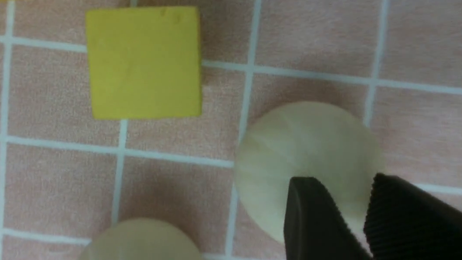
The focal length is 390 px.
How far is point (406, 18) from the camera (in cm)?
13.3
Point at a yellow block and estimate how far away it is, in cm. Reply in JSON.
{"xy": [143, 41], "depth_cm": 10.7}
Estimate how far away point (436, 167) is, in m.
0.139
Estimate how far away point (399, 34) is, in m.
0.133
